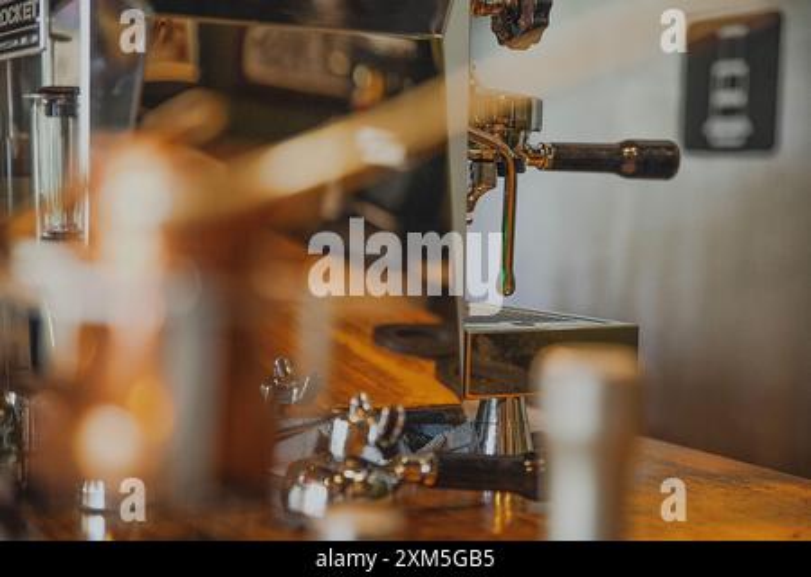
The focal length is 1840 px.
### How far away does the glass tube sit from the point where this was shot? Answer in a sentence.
The glass tube sits about 5 ft away.

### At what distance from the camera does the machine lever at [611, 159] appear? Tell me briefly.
Around 6 ft.

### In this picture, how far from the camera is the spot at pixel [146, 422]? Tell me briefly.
5 ft or so.

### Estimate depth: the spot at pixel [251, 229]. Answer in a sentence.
It's about 5 ft away.

